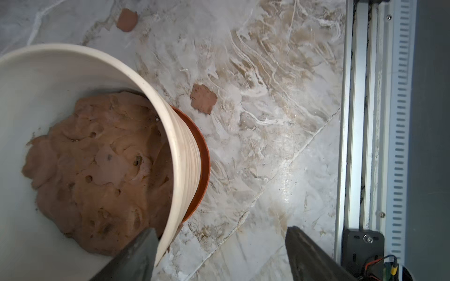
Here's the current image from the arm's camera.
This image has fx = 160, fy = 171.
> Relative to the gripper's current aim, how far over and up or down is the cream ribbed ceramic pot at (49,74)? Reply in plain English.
In the plane normal to the approach direction, the tool must move to align with the cream ribbed ceramic pot by 16.2 centimetres left and 7.8 centimetres up.
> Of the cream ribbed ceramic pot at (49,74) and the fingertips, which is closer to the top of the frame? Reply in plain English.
The cream ribbed ceramic pot at (49,74) is closer to the top edge than the fingertips.
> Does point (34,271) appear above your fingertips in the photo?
No.
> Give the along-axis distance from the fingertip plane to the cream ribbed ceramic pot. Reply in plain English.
The gripper's remaining advance to be level with the cream ribbed ceramic pot is 9.8 centimetres.
